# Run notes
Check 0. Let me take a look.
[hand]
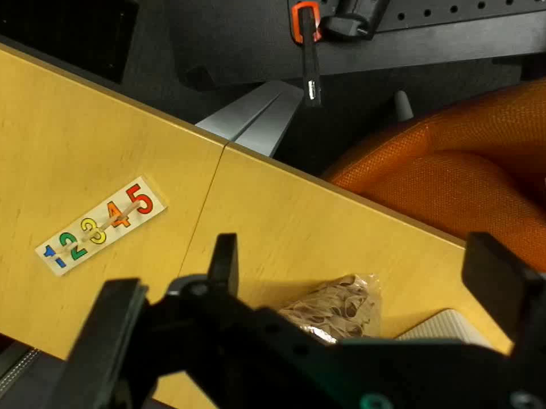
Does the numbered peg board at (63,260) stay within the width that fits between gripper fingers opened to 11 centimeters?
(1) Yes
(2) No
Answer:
1
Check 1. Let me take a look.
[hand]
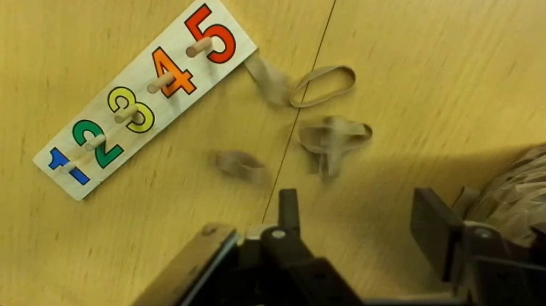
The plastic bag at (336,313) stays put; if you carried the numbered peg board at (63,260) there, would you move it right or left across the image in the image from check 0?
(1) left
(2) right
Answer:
2
